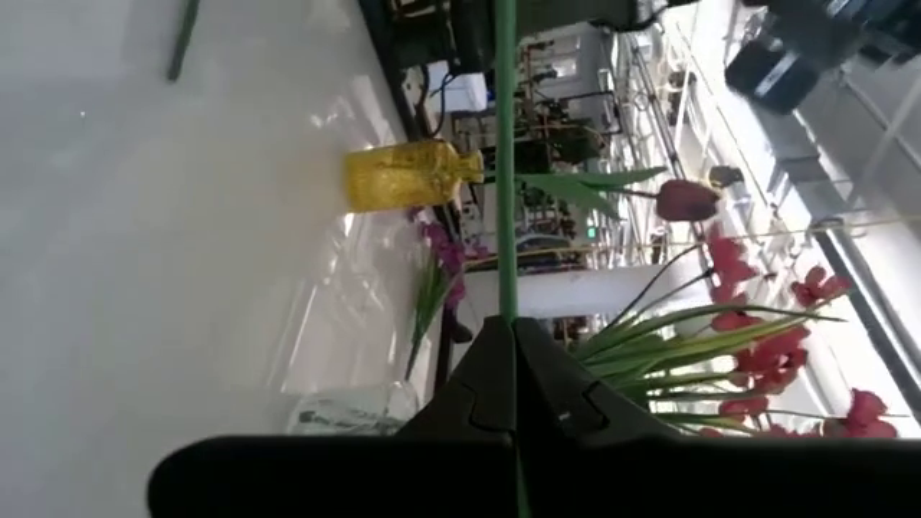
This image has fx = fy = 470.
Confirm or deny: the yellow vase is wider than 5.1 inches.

nope

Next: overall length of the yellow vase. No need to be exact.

5 inches

